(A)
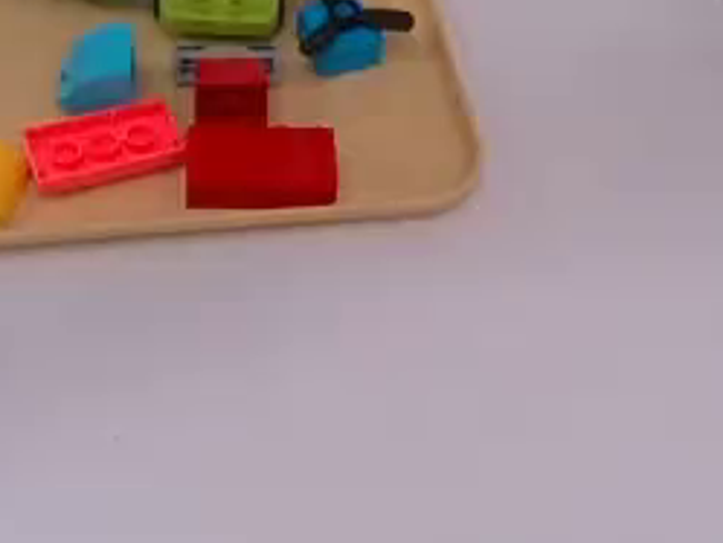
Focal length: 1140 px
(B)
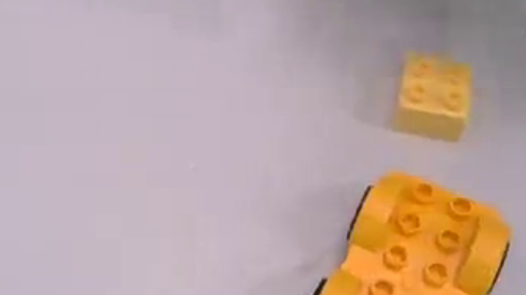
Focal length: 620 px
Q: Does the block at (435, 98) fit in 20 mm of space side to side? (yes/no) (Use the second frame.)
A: No
